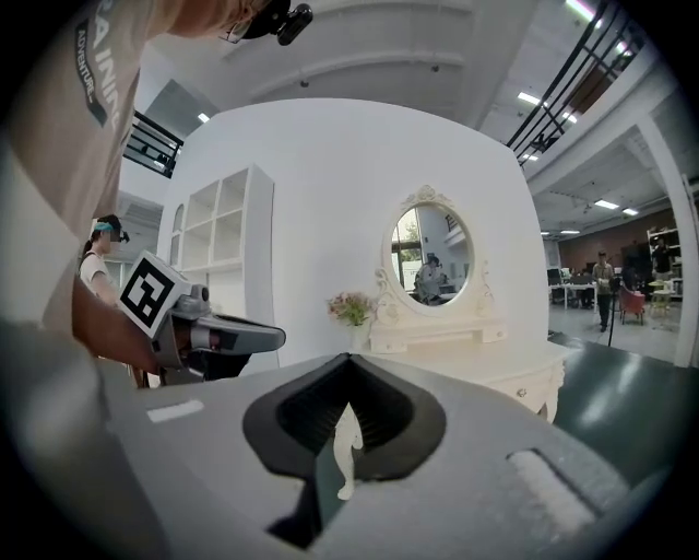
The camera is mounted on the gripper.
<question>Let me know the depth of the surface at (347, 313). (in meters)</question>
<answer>0.779 m.</answer>
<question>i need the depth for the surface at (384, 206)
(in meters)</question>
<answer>0.851 m.</answer>
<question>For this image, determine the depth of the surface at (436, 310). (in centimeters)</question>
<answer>81.8 cm.</answer>
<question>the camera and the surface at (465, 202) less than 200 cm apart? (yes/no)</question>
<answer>Yes.</answer>
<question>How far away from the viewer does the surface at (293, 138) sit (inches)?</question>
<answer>36.6 in.</answer>
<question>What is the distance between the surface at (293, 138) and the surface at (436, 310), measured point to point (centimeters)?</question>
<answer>144.6 cm.</answer>
